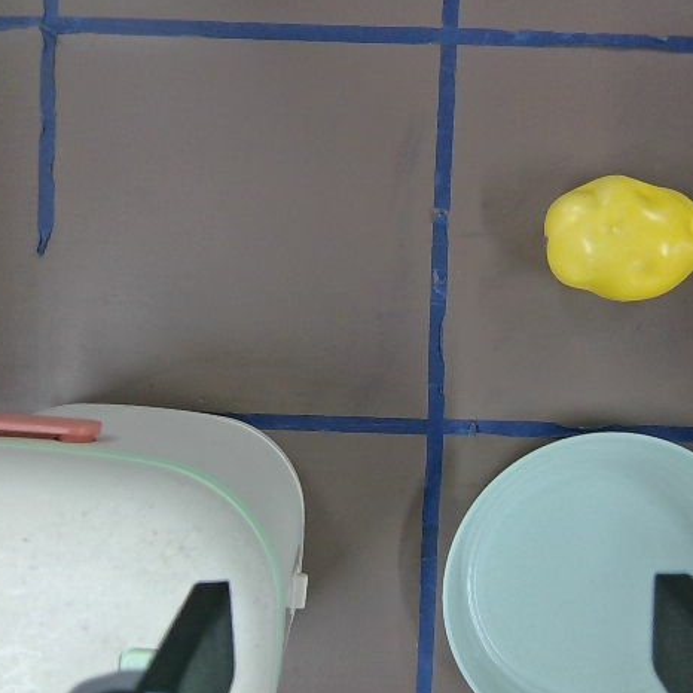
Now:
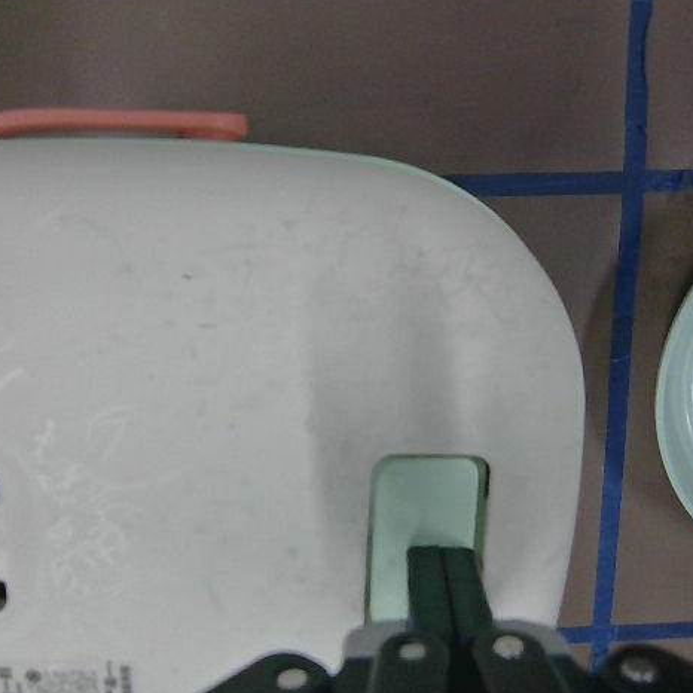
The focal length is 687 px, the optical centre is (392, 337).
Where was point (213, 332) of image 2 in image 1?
[36, 571]
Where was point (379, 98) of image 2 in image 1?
[252, 360]
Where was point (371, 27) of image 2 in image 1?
[248, 313]
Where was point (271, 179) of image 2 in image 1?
[81, 485]
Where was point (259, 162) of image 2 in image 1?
[78, 473]
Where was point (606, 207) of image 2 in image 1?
[415, 444]
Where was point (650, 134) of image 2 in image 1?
[446, 394]
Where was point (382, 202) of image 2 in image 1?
[139, 502]
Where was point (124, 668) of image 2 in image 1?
out of view
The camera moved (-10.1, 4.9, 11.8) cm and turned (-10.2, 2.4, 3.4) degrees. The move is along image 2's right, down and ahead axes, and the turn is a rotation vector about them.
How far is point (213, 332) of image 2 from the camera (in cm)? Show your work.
Match in image 1: (36, 571)
Lens distortion: small
Corrected for the turn = (36, 571) rotated by (10.2, -2.4, -3.4) degrees = (27, 465)
Shift in x = 27 - 213 = -186 px
Pixels from centre = 27 - 392 = -365 px
Depth = (focal length * move right - pixels from centre * move ahead) / shift = (687 * (-10.1) - (-365) * 11.8) / (-186) = (-6938.7 - (-4307)) / (-186) = -2631.7 / (-186) = 14.1 cm
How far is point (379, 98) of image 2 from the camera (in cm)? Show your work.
Match in image 1: (252, 360)
Lens distortion: small
Corrected for the turn = (252, 360) rotated by (10.2, -2.4, -3.4) degrees = (218, 246)
Shift in x = 218 - 379 = -161 px
Pixels from centre = 218 - 392 = -174 px
Depth = (focal length * move right - pixels from centre * move ahead) / shift = (687 * (-10.1) - (-174) * 11.8) / (-161) = (-6938.7 - (-2053.2)) / (-161) = -4885.5 / (-161) = 30.3 cm
